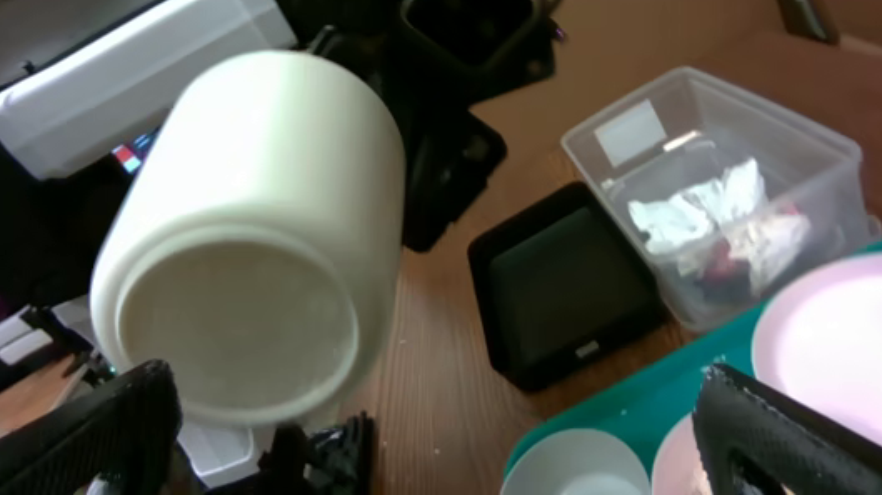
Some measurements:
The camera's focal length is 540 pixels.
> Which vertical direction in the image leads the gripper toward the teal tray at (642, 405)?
down
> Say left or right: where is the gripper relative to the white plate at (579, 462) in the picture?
left
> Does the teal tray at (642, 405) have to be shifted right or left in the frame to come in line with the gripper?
left
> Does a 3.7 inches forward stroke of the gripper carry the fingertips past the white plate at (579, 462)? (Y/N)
N
